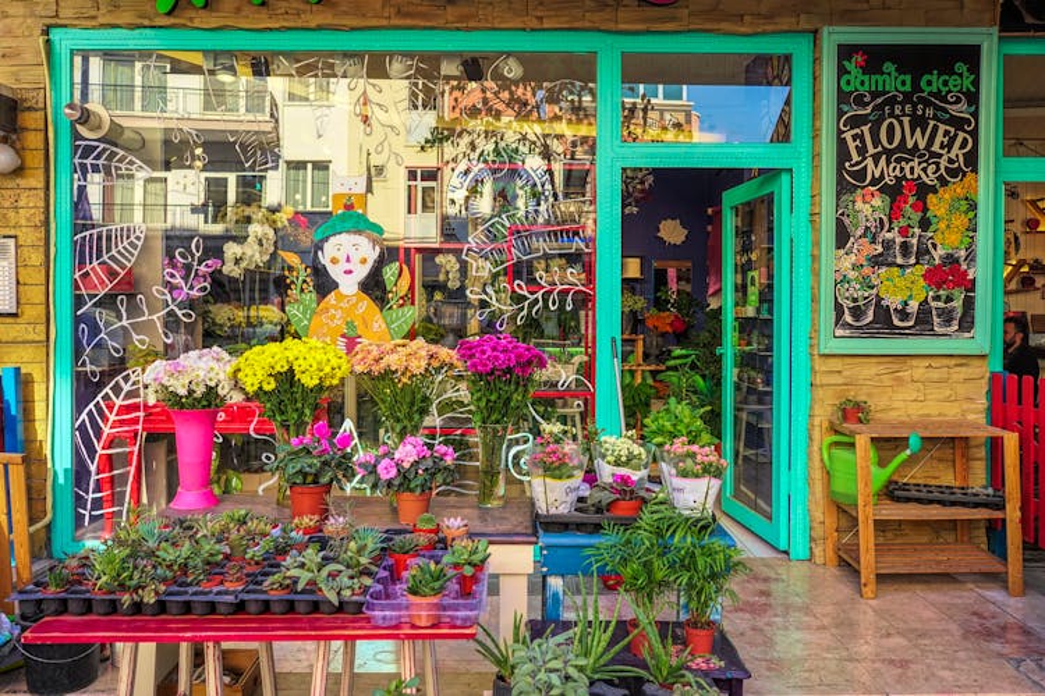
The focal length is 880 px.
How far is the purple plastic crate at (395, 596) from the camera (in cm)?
256.6
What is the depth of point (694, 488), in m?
3.402
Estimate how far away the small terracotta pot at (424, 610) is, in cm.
256.1
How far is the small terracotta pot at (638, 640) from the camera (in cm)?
294.4
